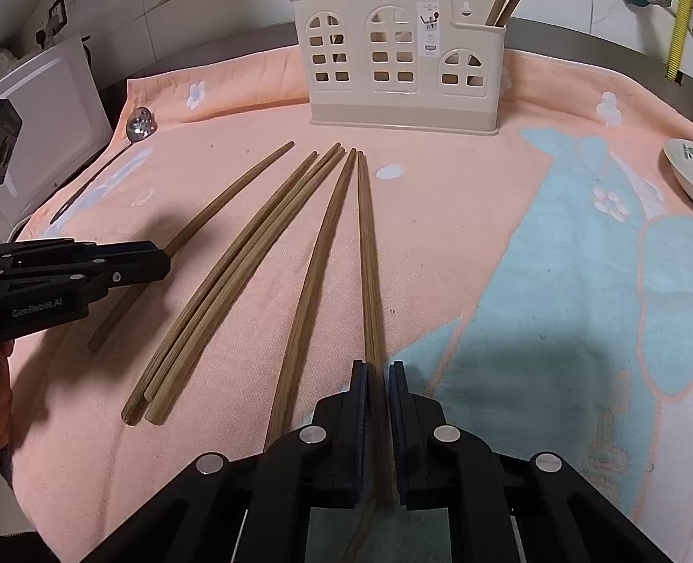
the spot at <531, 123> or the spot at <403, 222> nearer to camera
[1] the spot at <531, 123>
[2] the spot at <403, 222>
[2] the spot at <403, 222>
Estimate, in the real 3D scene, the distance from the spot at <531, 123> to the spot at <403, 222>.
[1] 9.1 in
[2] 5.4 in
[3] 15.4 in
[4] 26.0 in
[1] 9.1 in
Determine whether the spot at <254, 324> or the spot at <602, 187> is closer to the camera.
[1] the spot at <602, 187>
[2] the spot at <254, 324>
[2] the spot at <254, 324>
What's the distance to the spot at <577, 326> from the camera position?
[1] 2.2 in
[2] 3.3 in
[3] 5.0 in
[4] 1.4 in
[3] 5.0 in
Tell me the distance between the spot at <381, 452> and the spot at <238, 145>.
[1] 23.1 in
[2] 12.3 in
[2] 12.3 in
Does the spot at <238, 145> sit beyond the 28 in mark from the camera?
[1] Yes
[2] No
[2] No
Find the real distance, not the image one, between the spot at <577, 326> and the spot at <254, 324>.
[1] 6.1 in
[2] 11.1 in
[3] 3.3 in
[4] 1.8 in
[1] 6.1 in
